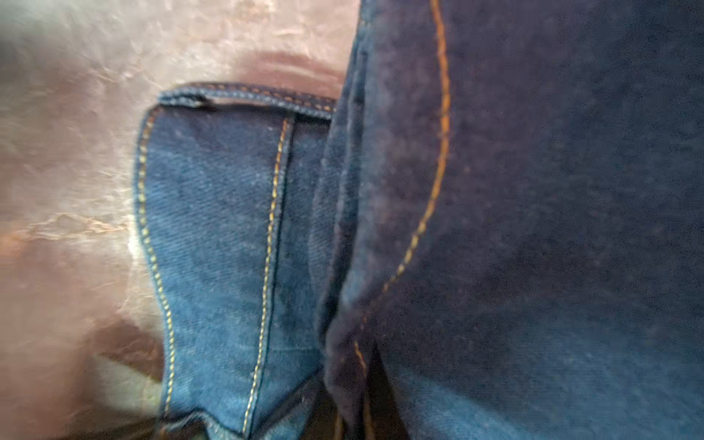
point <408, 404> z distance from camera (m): 0.102
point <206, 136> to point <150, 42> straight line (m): 0.061
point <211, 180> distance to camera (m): 0.085
